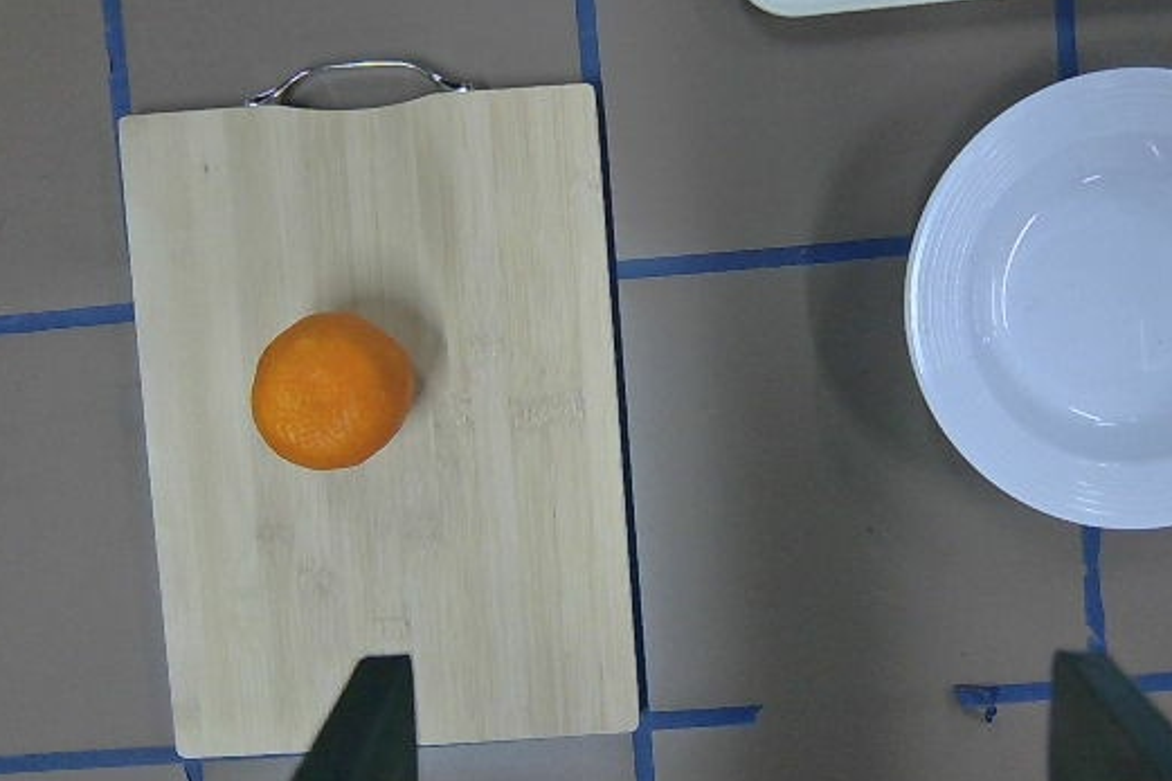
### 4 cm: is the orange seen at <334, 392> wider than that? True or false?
True

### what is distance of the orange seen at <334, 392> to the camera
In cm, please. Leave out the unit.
46.5

